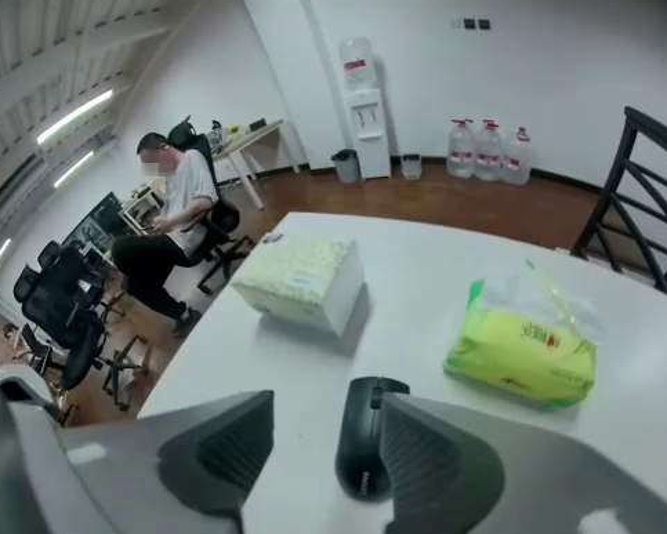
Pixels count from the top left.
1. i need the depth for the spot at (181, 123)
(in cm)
Maybe 116.1 cm.
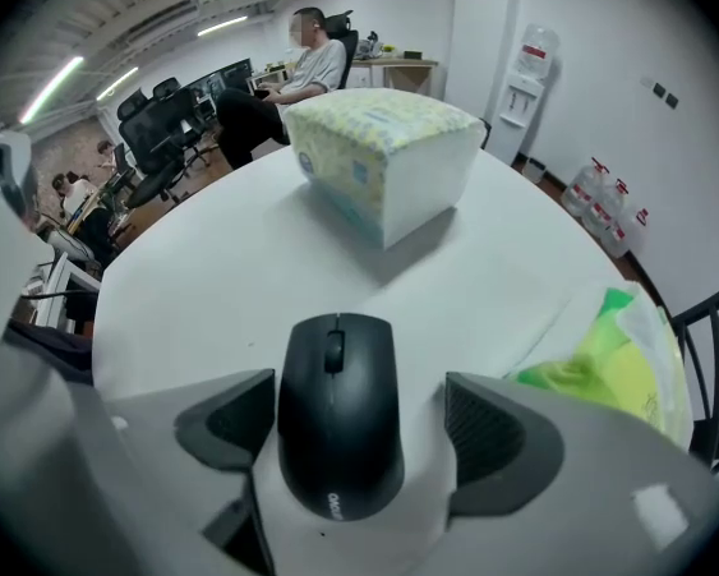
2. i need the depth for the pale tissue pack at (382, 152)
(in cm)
Maybe 7.7 cm.
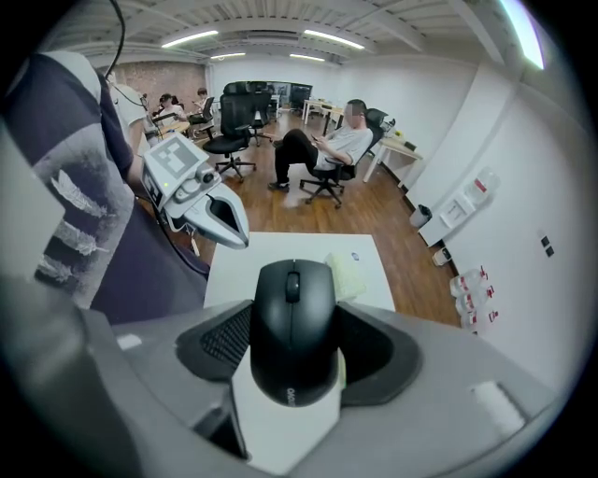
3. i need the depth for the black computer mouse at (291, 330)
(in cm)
Maybe 8.9 cm.
